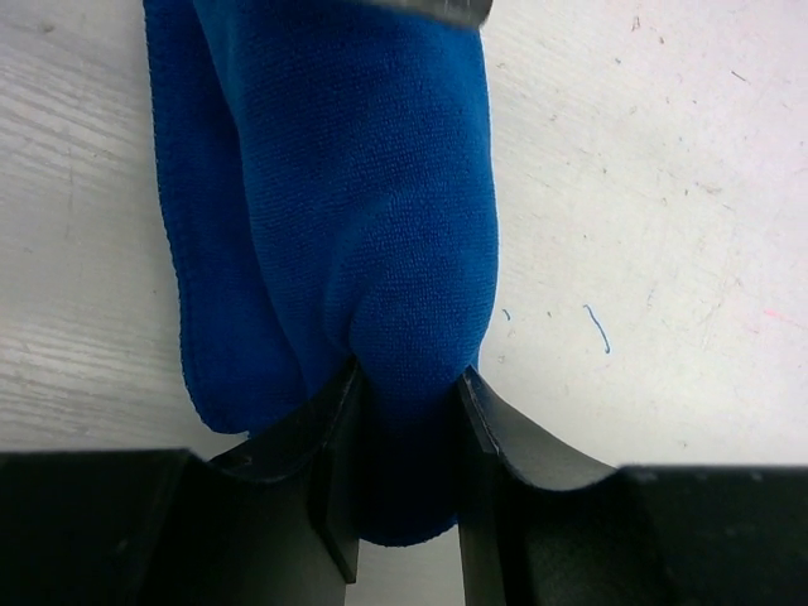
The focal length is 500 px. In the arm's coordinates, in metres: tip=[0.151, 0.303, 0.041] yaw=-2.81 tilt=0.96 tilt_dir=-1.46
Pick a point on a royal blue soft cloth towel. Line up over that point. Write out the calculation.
Royal blue soft cloth towel: at (323, 139)
Going straight down, the gripper lands at: (409, 370)
Gap right in the image ≈ -0.029 m
Gap up in the image ≈ 0.059 m
Image right, in the arm's axes = (cos(yaw), sin(yaw)) = (cos(-2.81), sin(-2.81)) = (-0.946, -0.326)
Image up, in the arm's axes = (-sin(yaw), cos(yaw)) = (0.326, -0.946)
Move = gap right × image right + gap up × image up = -0.029 × (-0.946, -0.326) + 0.059 × (0.326, -0.946) = (0.047, -0.046) m
New position = tip + move = (0.151, 0.303) + (0.047, -0.046) = (0.198, 0.257) m
Length of the move = √(0.047² + (-0.046)²) = 0.066 m
Already lined up (within 0.02 m)? 0.066 ≥ 0.02, so no
